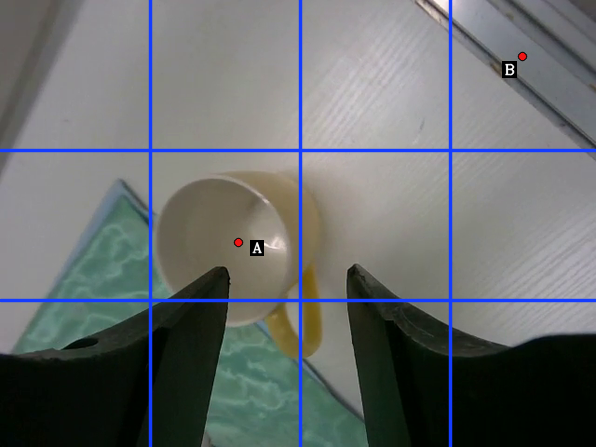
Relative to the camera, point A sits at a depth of 26.9 cm.
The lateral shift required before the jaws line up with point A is 4.0 cm to the left.
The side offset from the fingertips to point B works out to 14.4 cm to the right.
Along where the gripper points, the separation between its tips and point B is 14.4 cm.
